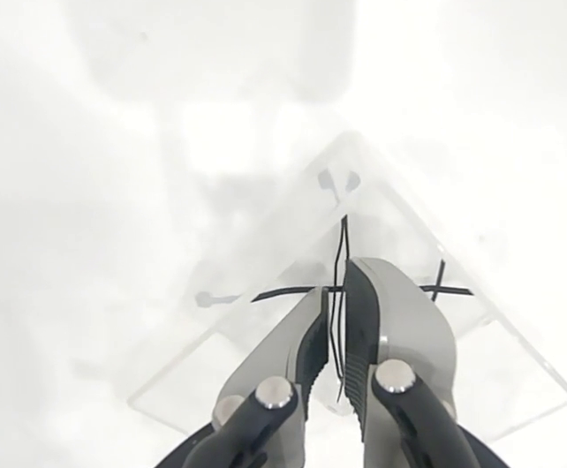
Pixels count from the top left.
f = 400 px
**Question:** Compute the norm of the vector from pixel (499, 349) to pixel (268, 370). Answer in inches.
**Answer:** Approximately 4.3 inches

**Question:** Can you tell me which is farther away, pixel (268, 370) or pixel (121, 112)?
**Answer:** Pixel (121, 112)

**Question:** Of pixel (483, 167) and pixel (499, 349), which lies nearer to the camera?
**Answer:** Pixel (483, 167)

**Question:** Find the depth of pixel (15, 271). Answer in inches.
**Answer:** Approximately 5.9 inches

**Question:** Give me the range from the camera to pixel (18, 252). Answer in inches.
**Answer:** Approximately 5.7 inches

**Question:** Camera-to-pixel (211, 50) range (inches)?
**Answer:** Approximately 4.4 inches

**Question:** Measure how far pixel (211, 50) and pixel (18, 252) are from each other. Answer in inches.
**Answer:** Approximately 3.7 inches

